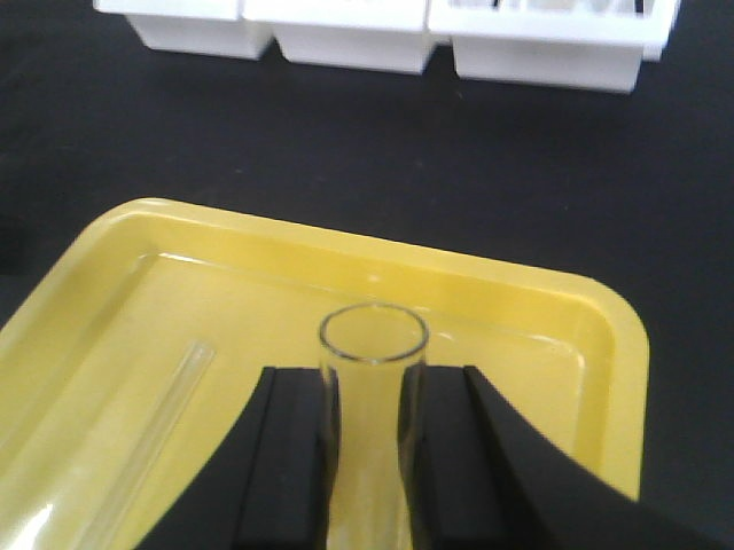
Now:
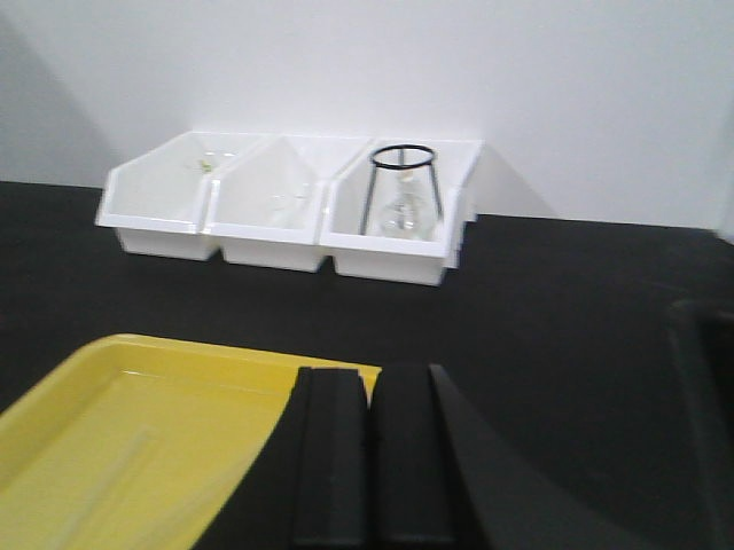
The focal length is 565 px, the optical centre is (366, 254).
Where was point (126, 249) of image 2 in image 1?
[148, 44]
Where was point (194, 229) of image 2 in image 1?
[234, 11]
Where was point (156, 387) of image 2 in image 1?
[206, 281]
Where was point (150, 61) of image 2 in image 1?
out of view
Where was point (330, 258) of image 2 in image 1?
[448, 50]
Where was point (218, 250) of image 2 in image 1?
[273, 42]
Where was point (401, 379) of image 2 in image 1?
on the gripper
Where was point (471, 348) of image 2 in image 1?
[706, 215]
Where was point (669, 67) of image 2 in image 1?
out of view
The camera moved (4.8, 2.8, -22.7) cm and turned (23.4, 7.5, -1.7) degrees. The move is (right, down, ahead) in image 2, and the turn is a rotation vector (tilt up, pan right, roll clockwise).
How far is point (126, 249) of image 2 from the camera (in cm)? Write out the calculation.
Match in image 1: (148, 44)
Lens distortion: small
Corrected for the turn = (148, 44) rotated by (-23.4, -7.5, 1.7) degrees = (78, 272)
Disparity in x = 78 - 126 = -48 px
Pixels from centre = 78 - 366 = -288 px
Depth = (focal length × move right - pixels from centre × move ahead) / disparity = (565 × 4.8 - (-288) × (-22.7)) / (-48) = (2712 - 6537.6) / (-48) = -3825.6 / (-48) = 79.7 cm
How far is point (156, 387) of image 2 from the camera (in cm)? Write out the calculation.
Match in image 1: (206, 281)
Lens distortion: small
Corrected for the turn = (206, 281) rotated by (-23.4, -7.5, 1.7) degrees = (93, 533)
Disparity in y = 533 - 387 = 146 px
Pixels from centre = 533 - 254 = 279 px
Depth = (focal length × move down - pixels from centre × move ahead) / disparity = (565 × 2.8 - 279 × (-22.7)) / 146 = (1582 - (-6333.3)) / 146 = 7915.3 / 146 = 54.2 cm
